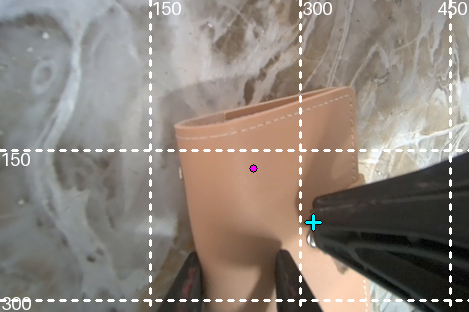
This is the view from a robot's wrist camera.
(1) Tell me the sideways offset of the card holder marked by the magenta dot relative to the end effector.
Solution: right 0.2 in
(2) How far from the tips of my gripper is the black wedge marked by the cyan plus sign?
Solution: 1.3 in
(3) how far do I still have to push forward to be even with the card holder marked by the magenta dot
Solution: 0.2 in
